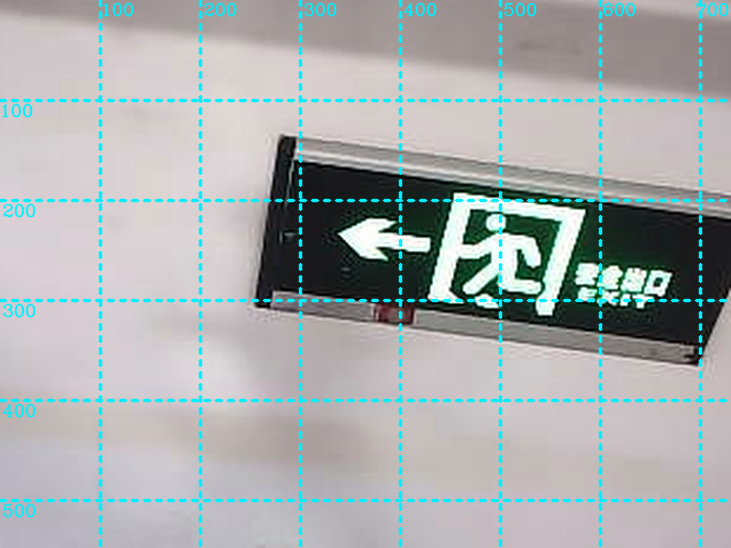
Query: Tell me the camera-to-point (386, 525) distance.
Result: Approximately 0.990 m
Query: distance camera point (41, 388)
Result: Approximately 0.828 m
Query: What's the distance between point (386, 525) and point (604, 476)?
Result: Approximately 0.197 m
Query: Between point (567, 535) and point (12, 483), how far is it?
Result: Approximately 0.497 m
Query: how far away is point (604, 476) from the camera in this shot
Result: Approximately 0.961 m
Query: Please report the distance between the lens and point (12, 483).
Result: Approximately 0.892 m
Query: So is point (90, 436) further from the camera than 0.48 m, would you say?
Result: Yes
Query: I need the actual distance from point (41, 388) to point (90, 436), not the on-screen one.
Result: Approximately 0.065 m
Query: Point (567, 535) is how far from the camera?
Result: Approximately 1.016 m
